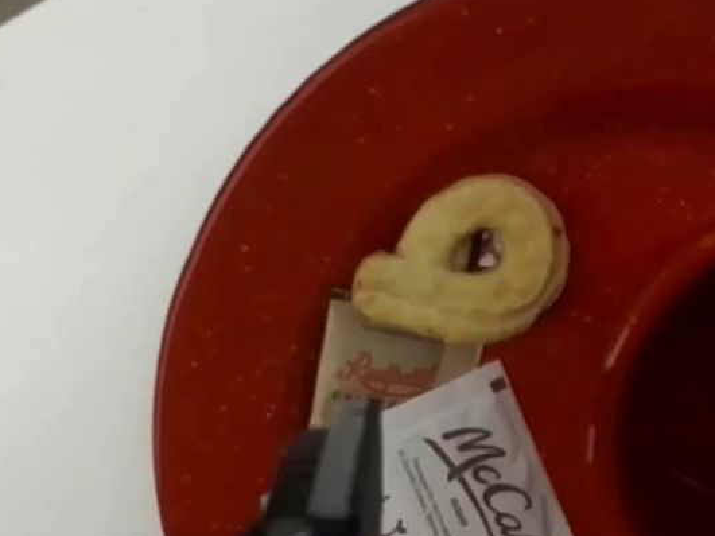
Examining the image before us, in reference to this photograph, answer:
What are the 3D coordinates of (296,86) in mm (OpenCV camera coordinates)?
(-16, -48, 271)

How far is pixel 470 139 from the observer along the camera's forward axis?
0.814 feet

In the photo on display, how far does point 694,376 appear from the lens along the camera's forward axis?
9.37 inches

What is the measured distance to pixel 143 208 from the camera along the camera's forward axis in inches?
11.32

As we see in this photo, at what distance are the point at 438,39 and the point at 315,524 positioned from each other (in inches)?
5.87

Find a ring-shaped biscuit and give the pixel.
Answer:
[516,294]

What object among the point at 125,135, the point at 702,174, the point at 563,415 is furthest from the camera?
the point at 125,135

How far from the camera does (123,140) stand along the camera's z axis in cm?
28.6

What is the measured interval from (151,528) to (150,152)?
0.367ft

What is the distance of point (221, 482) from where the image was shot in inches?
10.75

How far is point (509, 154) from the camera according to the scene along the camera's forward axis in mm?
249

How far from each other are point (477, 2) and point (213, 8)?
7.9 centimetres

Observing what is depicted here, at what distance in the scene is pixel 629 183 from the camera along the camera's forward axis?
0.244 m

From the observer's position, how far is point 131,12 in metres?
0.280

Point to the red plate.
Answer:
[676,18]

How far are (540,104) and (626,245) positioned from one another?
4.2 cm

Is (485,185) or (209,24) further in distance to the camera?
(209,24)

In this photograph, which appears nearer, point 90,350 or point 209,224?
point 209,224

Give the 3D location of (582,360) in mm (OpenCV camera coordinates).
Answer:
(59, 24, 255)
